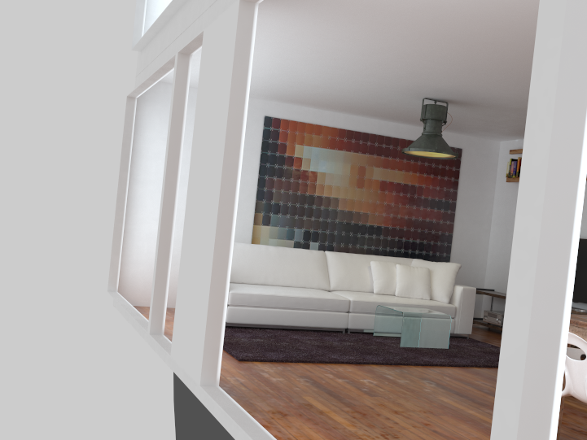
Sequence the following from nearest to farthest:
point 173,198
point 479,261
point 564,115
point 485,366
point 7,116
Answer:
point 564,115 < point 173,198 < point 485,366 < point 7,116 < point 479,261

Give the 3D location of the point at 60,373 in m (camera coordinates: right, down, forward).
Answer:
(-2.71, 1.80, 8.45)

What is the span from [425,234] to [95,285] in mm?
4256

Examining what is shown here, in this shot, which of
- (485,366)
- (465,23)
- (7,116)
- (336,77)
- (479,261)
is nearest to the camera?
(465,23)

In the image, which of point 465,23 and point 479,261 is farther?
point 479,261

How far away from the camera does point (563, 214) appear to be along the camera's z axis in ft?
4.98

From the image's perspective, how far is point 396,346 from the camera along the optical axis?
6.92 meters

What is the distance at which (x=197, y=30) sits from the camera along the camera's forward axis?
529 cm

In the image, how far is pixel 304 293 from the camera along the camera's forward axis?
732cm

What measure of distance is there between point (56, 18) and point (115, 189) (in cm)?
218

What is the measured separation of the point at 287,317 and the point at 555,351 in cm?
573

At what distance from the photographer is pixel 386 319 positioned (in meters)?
7.48

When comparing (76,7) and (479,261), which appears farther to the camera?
(479,261)

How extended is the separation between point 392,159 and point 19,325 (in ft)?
16.1

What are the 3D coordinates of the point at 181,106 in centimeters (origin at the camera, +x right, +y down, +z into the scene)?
(-83, -83, 539)

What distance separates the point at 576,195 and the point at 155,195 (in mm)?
6931

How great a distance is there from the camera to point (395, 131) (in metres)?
9.17

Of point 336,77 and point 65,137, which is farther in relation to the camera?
point 65,137

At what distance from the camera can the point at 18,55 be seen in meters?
8.63

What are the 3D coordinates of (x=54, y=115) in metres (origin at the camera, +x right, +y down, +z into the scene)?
(-2.93, -1.28, 8.99)

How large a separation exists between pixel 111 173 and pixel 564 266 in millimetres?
8465

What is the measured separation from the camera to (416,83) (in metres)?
6.68

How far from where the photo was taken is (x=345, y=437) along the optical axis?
149 inches
